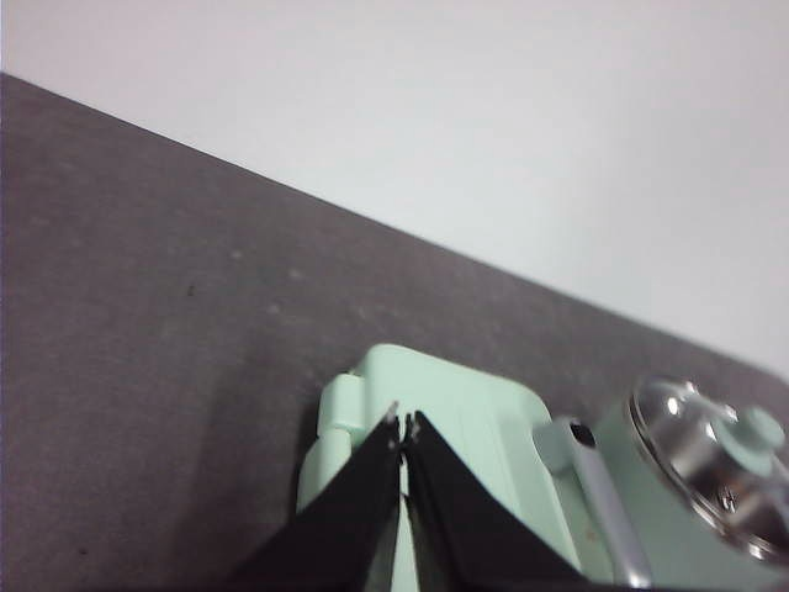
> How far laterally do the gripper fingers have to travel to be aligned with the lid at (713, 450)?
Right 8.8 inches
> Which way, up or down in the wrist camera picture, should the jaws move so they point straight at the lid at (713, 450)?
Down
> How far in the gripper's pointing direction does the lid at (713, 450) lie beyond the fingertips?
9.4 inches
